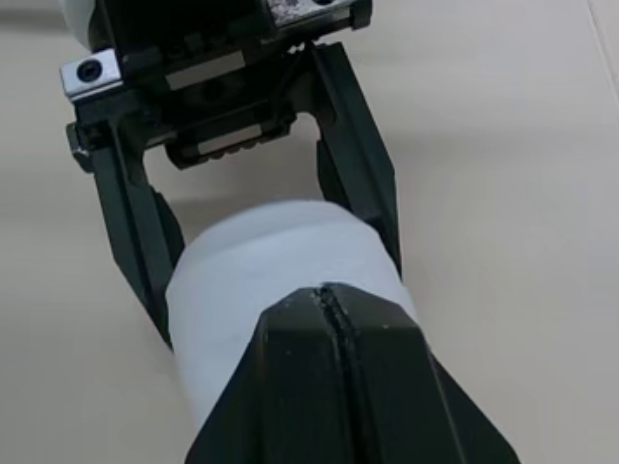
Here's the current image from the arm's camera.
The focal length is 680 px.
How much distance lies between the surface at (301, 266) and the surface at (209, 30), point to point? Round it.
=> 7 centimeters
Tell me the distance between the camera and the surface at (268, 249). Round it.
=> 13 centimeters
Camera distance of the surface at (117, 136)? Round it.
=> 18 centimeters
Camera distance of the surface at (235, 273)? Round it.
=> 13 centimeters
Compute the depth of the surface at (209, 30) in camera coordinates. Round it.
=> 17 centimeters
